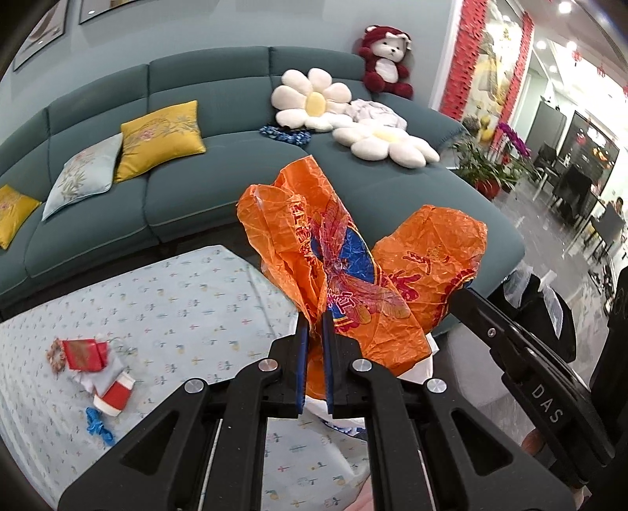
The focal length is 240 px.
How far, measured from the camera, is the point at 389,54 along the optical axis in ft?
4.011

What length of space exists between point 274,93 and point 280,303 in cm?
121.3

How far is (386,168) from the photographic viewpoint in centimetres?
89.1

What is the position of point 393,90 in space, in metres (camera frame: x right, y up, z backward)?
(0.578, 1.211, -1.415)

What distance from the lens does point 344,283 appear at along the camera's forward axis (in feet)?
0.485

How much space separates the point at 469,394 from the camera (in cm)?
47.6

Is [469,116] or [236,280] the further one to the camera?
[469,116]

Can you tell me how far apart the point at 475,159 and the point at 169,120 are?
1.964 metres

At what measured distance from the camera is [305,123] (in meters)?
1.186

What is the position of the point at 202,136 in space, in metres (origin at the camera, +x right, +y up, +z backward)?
(-0.584, 0.620, -1.051)

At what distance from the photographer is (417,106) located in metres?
1.294

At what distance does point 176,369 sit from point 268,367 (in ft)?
1.164

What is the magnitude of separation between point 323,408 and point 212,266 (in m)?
0.349

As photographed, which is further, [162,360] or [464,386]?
[464,386]

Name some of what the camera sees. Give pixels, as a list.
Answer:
- blue twisted scrap [98, 429]
- red box [84, 354]
- red-and-white paper cup [115, 397]

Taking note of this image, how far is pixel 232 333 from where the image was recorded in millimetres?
380

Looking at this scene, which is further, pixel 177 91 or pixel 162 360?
pixel 177 91

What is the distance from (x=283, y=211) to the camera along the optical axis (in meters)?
0.123
